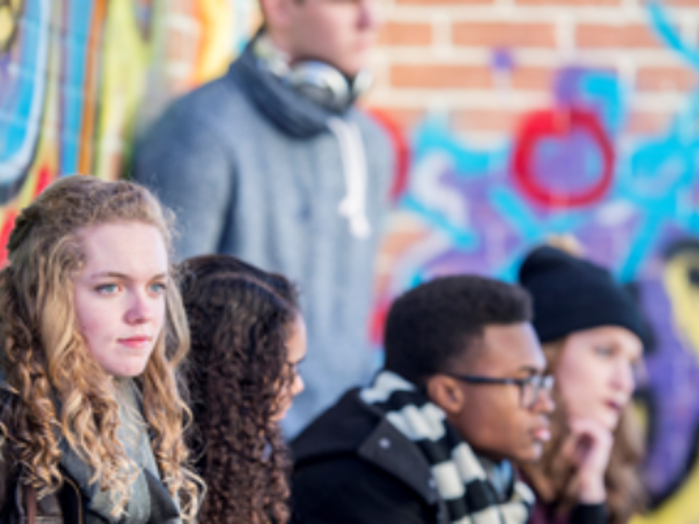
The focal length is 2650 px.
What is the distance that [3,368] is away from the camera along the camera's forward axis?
16.4 ft

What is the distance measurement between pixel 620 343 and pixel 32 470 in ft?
16.4

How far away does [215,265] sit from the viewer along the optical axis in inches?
260

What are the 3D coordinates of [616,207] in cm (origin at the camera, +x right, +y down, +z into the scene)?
(114, -23, 1131)

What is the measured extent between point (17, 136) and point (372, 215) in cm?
278

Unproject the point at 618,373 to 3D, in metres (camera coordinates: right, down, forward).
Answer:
(0.95, 0.39, 9.42)

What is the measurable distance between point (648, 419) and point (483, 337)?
361cm

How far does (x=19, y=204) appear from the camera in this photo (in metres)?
7.79

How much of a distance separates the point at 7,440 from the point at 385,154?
589cm

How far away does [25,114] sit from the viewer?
788 centimetres

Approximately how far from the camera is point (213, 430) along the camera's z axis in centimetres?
625

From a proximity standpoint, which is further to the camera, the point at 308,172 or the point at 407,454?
the point at 308,172

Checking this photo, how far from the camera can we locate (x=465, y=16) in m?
11.3

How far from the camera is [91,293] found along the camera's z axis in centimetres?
518

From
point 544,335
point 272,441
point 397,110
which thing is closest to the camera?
point 272,441

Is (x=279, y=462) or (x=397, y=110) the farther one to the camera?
(x=397, y=110)

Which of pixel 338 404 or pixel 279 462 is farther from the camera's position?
pixel 338 404

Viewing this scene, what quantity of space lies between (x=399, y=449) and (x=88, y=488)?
8.37 ft

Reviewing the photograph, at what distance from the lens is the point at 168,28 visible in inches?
390

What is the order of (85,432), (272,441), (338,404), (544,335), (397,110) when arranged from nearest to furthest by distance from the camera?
1. (85,432)
2. (272,441)
3. (338,404)
4. (544,335)
5. (397,110)

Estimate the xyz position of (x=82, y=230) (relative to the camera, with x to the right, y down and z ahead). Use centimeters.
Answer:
(-53, -6, 522)

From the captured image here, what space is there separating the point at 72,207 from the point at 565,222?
20.4 ft

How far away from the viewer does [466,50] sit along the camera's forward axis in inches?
443
